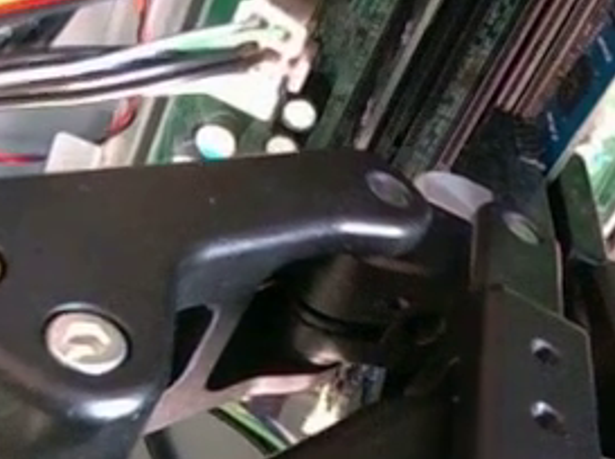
What's the depth of the spot at pixel [192, 235] in this frame?
A: 9.4 centimetres
B: 24.5 centimetres
C: 15.2 centimetres
Answer:
A: 9.4 centimetres
What's farther from the viewpoint: the spot at pixel [465, 280] or the spot at pixel [553, 399]?
A: the spot at pixel [465, 280]
B: the spot at pixel [553, 399]
Answer:
A: the spot at pixel [465, 280]
i need the depth for the spot at pixel [501, 415]
A: 15.0 centimetres
B: 8.1 centimetres
C: 4.4 centimetres
Answer:
B: 8.1 centimetres
Would the spot at pixel [64, 250] be farther from the viewpoint than the spot at pixel [251, 442]?
A: No
B: Yes
Answer:
A: No
dist the spot at pixel [519, 318] to the spot at pixel [553, 399]?
Answer:
1.3 centimetres
distance camera the spot at pixel [519, 318]
A: 9.6 centimetres
B: 4.5 centimetres
C: 20.4 centimetres
Answer:
A: 9.6 centimetres
how far is it the spot at pixel [465, 280] to the spot at pixel [64, 250]
A: 3.4 centimetres
B: 2.3 centimetres
C: 5.2 centimetres
Answer:
C: 5.2 centimetres
